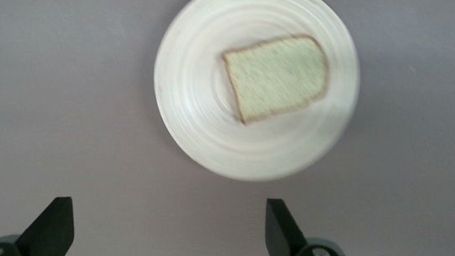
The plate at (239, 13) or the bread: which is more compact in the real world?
bread
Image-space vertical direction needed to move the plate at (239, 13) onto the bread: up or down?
down
